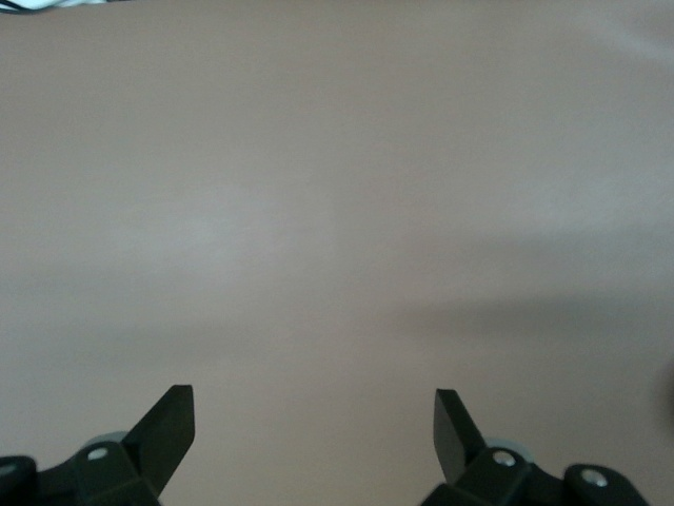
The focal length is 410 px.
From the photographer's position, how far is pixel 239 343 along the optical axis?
0.46 metres

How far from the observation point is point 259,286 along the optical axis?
460 mm

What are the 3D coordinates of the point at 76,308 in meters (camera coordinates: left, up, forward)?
(0.312, -0.060, 0.479)

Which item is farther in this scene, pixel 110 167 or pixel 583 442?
pixel 110 167

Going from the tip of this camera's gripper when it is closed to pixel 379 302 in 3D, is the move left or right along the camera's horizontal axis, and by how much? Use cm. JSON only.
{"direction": "right", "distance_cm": 5.4}

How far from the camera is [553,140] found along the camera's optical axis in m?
0.43

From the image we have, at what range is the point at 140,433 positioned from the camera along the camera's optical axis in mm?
116

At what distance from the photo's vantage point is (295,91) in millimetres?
448

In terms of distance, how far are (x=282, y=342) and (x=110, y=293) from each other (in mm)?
212

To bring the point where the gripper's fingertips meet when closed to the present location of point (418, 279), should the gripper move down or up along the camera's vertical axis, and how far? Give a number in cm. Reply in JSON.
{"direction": "up", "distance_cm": 3.8}

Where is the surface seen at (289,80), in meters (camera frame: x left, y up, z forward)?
(0.056, 0.195, 0.448)

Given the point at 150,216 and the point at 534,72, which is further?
the point at 150,216

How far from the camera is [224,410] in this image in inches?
18.44

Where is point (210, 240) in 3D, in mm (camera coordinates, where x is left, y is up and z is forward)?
(148, 19, 463)

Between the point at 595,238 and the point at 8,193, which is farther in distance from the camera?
the point at 8,193

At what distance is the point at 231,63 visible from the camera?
0.45 m

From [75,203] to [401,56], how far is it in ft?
1.34

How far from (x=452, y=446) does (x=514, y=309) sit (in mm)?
349

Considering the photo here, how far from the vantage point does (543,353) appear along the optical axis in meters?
0.44

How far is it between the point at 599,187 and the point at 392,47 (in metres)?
0.27

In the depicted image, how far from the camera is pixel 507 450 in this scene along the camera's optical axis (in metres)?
0.11

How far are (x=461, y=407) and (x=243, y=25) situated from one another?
1.522ft

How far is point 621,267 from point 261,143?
16.12 inches

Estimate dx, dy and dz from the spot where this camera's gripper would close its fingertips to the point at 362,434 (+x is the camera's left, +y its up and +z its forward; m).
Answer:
(-0.036, -0.136, 0.292)

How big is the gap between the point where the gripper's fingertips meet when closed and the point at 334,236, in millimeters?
299
